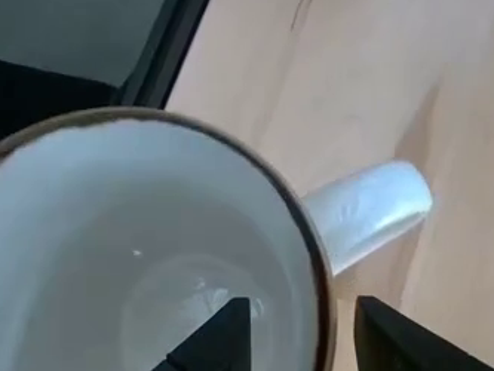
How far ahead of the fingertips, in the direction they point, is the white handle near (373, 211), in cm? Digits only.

2.2

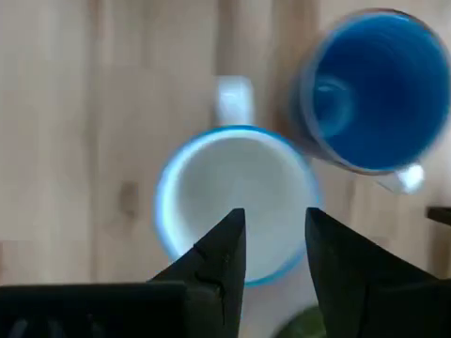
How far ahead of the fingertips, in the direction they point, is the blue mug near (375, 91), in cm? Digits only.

13.8

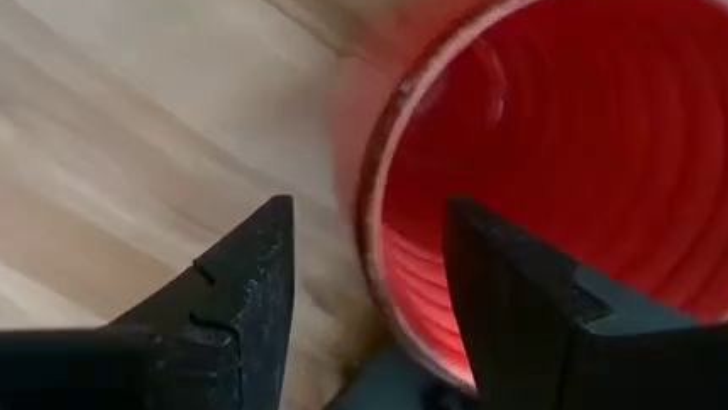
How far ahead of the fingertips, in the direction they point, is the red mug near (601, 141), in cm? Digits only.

4.3

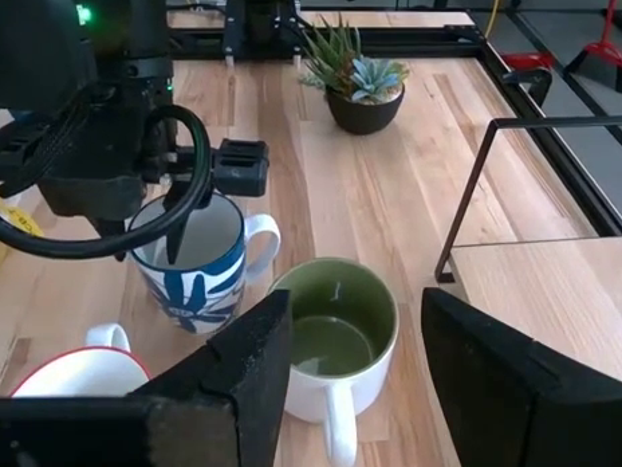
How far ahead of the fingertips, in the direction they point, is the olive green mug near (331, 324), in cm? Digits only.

23.5

